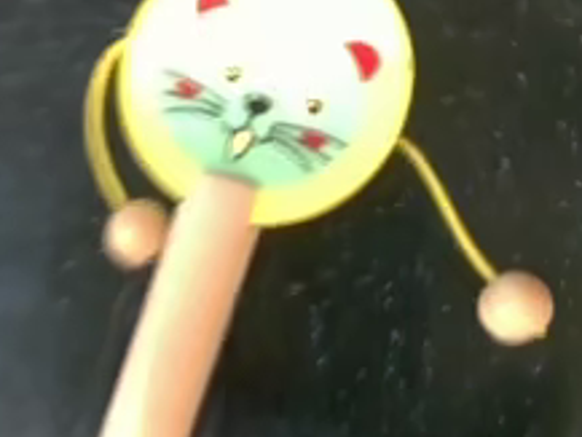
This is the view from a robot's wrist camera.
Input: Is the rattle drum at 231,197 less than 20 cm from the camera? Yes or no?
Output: Yes
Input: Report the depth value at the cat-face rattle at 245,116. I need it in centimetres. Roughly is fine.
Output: ~14 cm
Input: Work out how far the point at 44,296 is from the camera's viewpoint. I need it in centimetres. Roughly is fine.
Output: ~16 cm
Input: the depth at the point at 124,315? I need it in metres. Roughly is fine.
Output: ~0.16 m
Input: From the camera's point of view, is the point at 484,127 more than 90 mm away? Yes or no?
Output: Yes
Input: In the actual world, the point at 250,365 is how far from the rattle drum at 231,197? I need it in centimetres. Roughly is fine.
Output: ~3 cm
